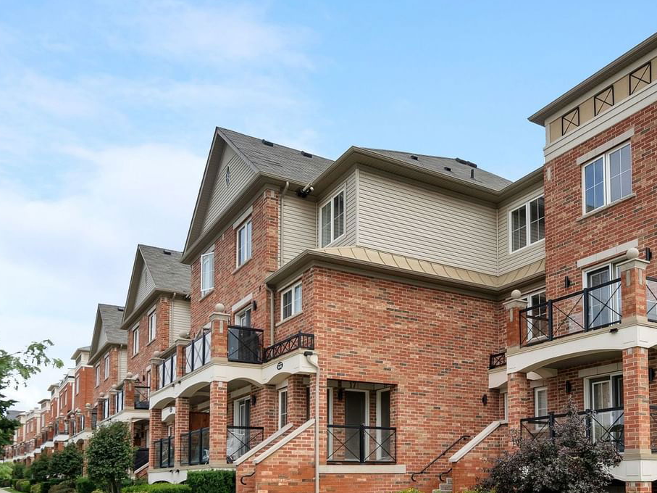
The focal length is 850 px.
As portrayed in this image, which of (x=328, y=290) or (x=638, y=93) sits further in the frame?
(x=328, y=290)

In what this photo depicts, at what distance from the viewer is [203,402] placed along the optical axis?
30386 mm

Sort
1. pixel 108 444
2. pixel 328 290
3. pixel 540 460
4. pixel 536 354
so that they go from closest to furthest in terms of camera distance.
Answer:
1. pixel 540 460
2. pixel 536 354
3. pixel 328 290
4. pixel 108 444

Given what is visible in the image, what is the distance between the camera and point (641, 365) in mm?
15695

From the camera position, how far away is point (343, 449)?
71.1 ft

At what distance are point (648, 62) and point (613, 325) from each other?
6090mm

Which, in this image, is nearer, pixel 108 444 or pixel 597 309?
pixel 597 309

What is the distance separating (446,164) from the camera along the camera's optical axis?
28.8 metres

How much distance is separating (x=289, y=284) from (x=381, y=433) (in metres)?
4.74

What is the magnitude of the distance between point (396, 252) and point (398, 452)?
542 cm

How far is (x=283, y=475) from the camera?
19.6 meters

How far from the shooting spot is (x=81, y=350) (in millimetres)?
63313

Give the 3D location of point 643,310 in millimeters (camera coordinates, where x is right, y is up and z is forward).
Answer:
(6061, -1230, 15930)

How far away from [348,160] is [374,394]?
6.35 meters

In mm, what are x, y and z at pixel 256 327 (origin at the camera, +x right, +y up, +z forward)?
(-2074, -2336, 24680)

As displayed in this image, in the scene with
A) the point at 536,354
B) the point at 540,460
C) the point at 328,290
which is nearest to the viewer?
the point at 540,460

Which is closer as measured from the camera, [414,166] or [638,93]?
[638,93]

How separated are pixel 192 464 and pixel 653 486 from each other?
13.7 meters

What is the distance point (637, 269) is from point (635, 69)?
5202 mm

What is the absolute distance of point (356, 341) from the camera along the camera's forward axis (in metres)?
21.9

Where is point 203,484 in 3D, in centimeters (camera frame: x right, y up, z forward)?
(-298, -569, 2038)

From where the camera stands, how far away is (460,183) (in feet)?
79.4

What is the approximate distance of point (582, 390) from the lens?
1876cm
